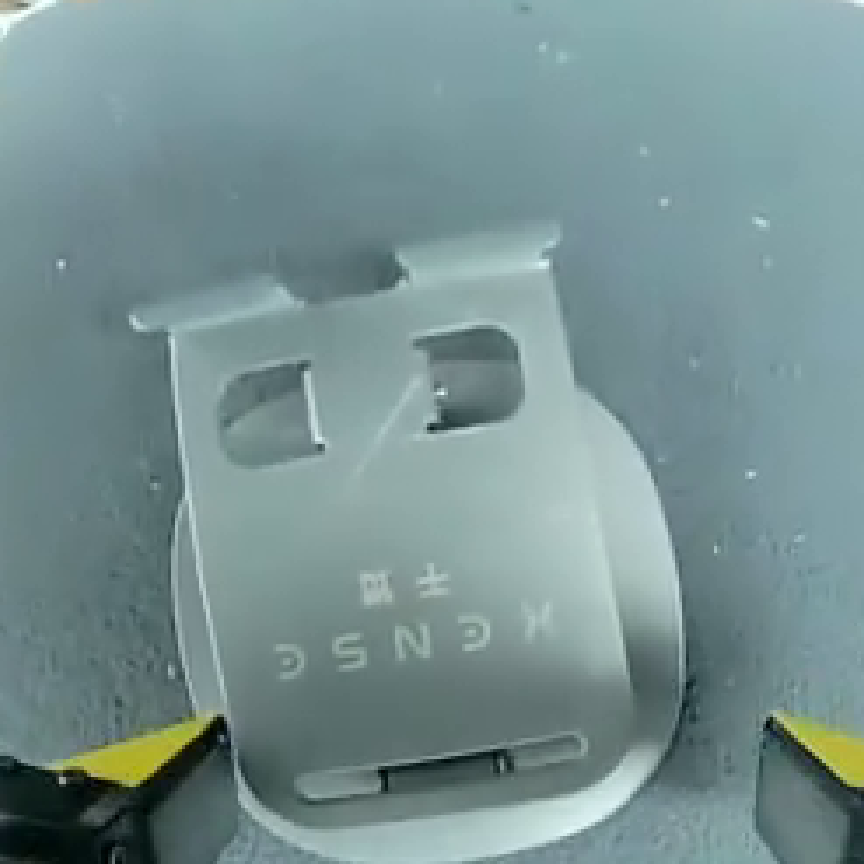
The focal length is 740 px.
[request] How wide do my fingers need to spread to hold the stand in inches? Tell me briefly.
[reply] Something like 3.4 in.
